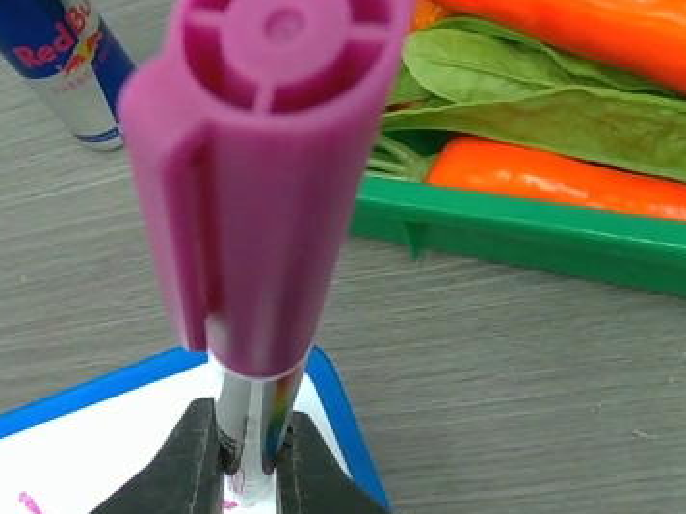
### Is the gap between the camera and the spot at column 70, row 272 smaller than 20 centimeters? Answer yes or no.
No.

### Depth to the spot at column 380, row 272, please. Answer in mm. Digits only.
351

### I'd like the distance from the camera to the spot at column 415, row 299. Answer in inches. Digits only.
13.4

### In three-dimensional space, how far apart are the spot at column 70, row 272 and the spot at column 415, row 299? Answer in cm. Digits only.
18.8

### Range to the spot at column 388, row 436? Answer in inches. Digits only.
12.3

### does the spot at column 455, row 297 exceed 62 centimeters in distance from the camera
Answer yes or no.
No.

